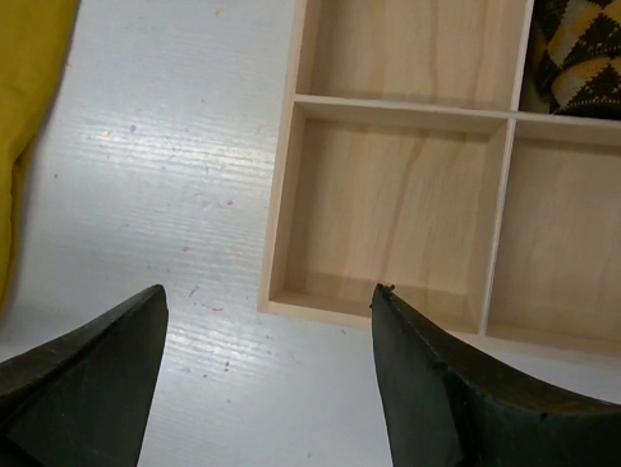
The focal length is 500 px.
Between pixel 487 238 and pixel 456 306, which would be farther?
pixel 456 306

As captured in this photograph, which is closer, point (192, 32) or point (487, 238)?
point (487, 238)

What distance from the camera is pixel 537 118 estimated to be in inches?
9.52

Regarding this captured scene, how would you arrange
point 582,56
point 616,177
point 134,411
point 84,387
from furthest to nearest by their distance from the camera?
1. point 616,177
2. point 582,56
3. point 134,411
4. point 84,387

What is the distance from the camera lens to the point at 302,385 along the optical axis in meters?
0.308

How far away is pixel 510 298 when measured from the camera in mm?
288

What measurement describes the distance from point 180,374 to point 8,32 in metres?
0.252

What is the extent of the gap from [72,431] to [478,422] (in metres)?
0.066

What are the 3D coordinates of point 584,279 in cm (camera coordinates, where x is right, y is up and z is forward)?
(15.1, -2.6, 28.4)

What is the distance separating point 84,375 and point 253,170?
232mm

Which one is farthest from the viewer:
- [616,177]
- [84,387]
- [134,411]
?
[616,177]

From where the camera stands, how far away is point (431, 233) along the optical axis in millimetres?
295

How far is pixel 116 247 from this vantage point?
0.324 m

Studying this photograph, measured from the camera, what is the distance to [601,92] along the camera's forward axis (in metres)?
0.230

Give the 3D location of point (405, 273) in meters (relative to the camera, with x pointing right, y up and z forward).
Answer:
(0.055, -0.023, 0.297)

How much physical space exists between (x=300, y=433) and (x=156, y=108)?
8.84 inches

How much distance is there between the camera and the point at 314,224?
0.303 m

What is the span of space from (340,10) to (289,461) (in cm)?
27.5

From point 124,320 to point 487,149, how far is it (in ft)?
0.772

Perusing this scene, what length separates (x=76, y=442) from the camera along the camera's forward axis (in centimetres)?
8.5

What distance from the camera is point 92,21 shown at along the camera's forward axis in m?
0.325

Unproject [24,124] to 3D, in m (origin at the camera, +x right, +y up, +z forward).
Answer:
(-0.187, 0.071, 0.318)

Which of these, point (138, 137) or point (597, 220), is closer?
point (597, 220)
